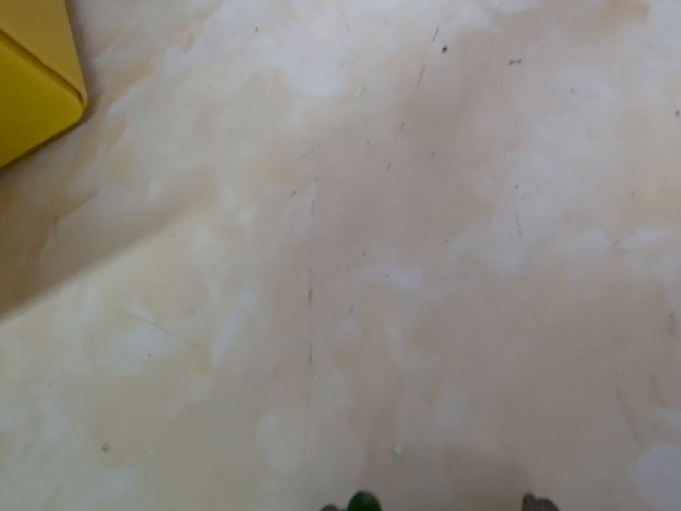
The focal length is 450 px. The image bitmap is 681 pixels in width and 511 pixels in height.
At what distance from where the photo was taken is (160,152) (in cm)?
16.4

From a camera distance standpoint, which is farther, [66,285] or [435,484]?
[66,285]

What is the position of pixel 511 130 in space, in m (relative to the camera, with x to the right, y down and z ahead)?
(0.048, -0.033, 0.121)

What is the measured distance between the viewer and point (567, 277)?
0.105 m

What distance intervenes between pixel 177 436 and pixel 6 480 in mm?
53

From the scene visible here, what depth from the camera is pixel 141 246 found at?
155mm

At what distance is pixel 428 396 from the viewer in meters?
0.109

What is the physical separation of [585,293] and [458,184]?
0.044 meters

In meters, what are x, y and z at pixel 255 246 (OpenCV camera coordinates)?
(-0.023, -0.002, 0.140)

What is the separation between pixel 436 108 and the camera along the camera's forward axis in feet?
0.433

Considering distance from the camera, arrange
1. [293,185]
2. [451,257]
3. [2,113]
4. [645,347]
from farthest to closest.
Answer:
[2,113], [293,185], [451,257], [645,347]

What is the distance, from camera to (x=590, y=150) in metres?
0.112

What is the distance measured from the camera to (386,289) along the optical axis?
0.122 meters

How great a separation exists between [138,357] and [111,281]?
0.026 meters

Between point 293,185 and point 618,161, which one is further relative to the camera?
point 293,185

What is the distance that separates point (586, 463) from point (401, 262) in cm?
6.4

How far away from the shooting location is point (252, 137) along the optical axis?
0.153m

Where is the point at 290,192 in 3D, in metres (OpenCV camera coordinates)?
(-0.013, -0.017, 0.141)

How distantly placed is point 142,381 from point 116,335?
1.7 cm

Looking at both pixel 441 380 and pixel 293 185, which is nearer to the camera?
pixel 441 380

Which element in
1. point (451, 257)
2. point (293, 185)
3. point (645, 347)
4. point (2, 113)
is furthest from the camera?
point (2, 113)

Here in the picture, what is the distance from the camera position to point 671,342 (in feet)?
0.301

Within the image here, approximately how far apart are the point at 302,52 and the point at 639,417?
140mm
